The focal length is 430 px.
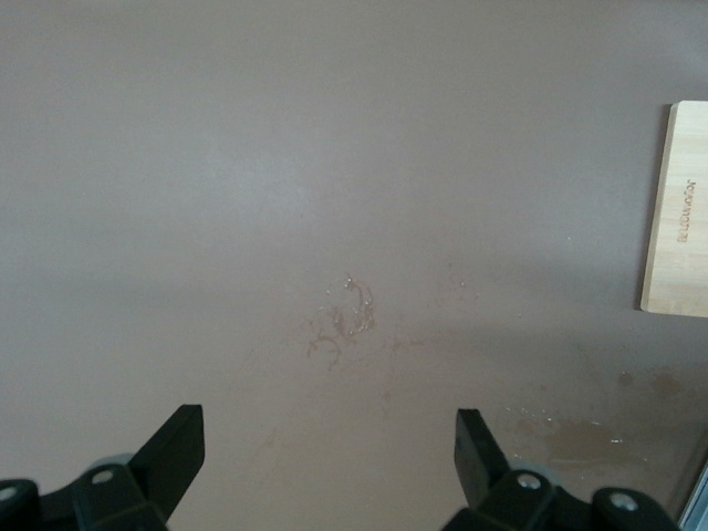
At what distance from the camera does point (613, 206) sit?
1.652 feet

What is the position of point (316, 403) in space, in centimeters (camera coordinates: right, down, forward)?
(-5.4, 17.7, 57.1)

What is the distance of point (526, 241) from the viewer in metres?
0.519

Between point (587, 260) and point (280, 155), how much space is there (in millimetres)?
399

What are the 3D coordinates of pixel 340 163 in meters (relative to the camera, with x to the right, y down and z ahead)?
(-0.022, -0.133, 0.534)

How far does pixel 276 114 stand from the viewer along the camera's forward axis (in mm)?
536

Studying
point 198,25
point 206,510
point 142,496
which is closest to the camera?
point 142,496

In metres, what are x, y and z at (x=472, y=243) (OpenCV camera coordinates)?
(0.142, -0.032, 0.527)

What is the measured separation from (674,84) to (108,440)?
2.825 feet

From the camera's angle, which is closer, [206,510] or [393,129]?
[393,129]

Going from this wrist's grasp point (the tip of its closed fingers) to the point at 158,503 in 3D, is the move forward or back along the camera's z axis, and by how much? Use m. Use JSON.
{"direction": "back", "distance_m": 0.045}

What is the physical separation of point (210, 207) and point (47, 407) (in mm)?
388

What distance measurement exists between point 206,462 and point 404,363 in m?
0.315

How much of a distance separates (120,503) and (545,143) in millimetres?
534

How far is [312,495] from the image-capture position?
0.586m

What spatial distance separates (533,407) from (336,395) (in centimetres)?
25.2

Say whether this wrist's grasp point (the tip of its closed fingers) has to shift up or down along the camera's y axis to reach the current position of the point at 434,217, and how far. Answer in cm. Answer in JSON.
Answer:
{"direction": "up", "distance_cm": 12.7}

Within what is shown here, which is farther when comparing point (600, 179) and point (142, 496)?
point (600, 179)

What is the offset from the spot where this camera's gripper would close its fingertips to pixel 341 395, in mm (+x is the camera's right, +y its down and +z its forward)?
(-11, 103, 402)

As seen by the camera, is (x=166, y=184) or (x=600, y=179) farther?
(x=166, y=184)

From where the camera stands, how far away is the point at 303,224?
0.547 m

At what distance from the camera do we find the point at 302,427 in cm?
57.7

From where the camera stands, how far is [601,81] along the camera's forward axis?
0.491 meters

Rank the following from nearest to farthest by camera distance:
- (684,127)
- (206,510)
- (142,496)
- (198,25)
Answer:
(142,496) < (684,127) < (198,25) < (206,510)

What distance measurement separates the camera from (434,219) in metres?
0.529

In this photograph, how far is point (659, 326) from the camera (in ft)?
1.679

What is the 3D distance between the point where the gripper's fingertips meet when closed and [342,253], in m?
0.391
